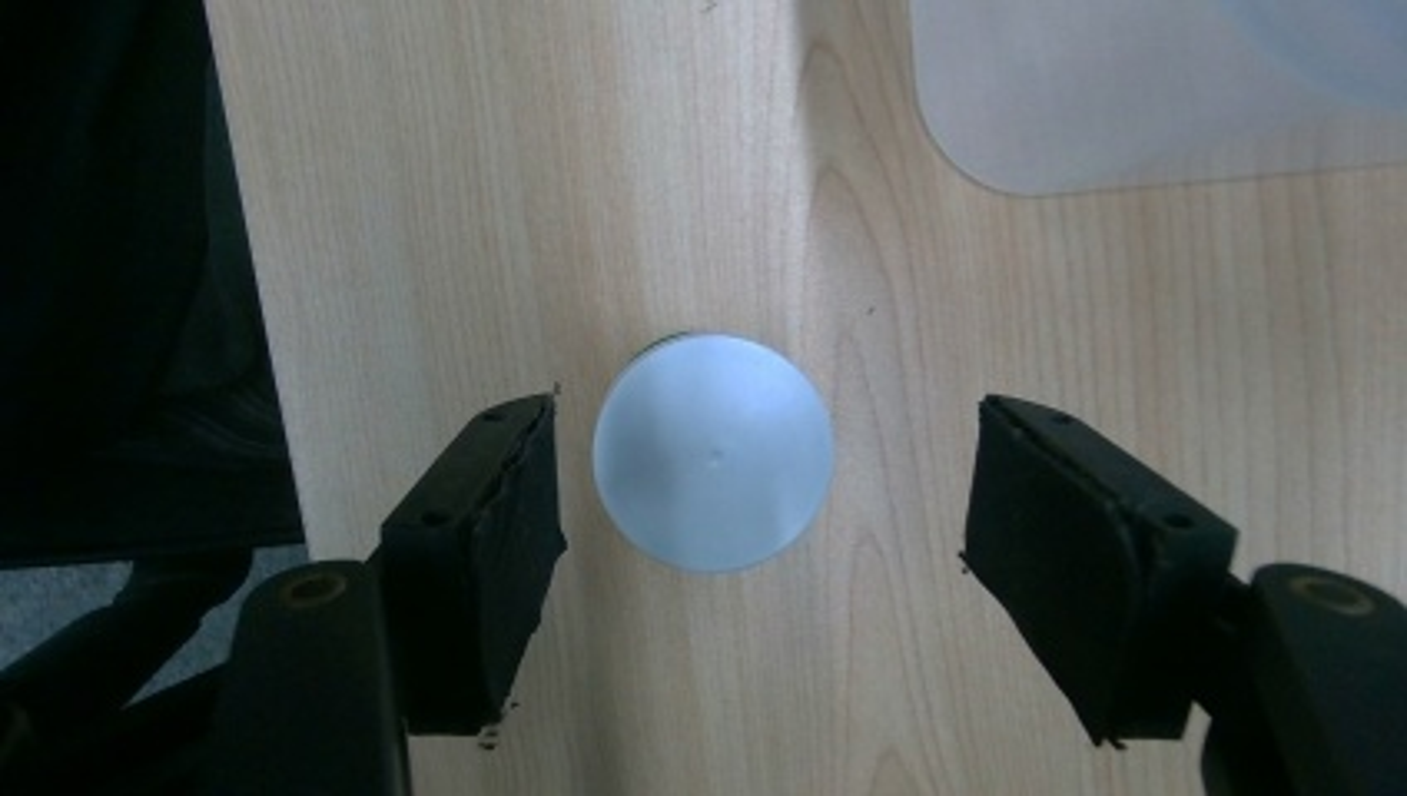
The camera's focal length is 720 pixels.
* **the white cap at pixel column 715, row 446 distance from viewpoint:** 0.119 metres
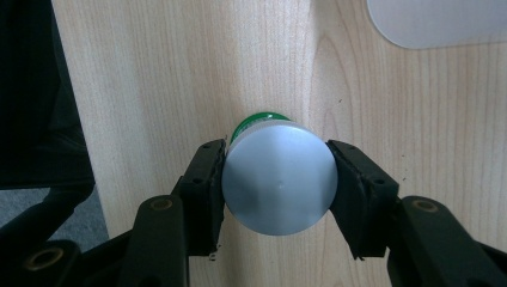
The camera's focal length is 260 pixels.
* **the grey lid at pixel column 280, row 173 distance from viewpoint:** 0.077 metres
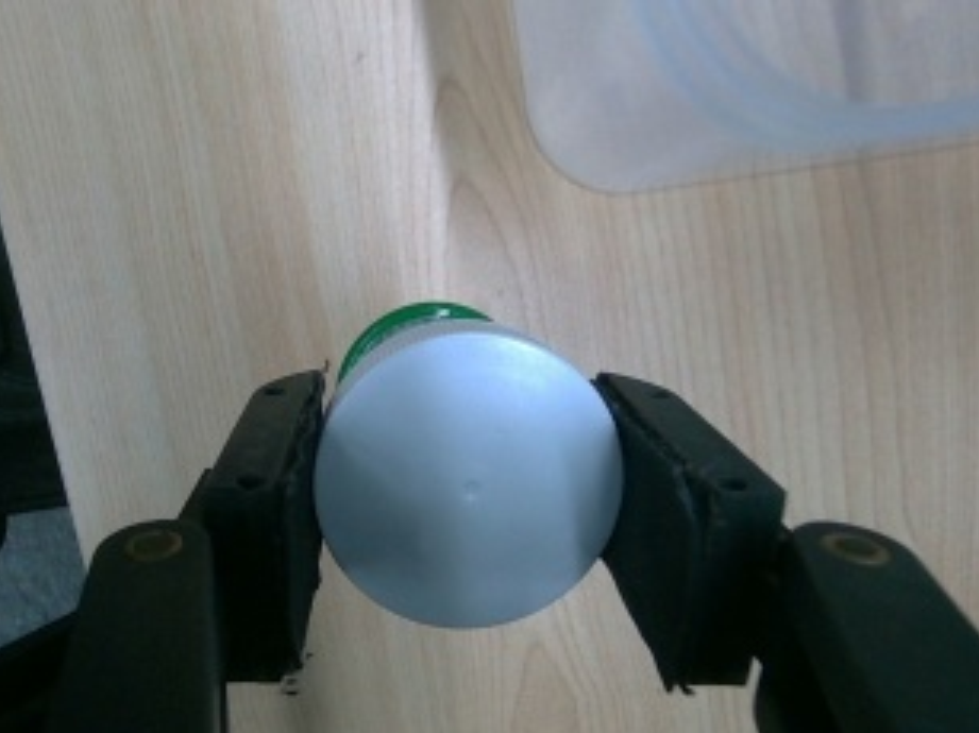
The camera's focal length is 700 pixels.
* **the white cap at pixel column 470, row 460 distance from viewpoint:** 0.083 metres
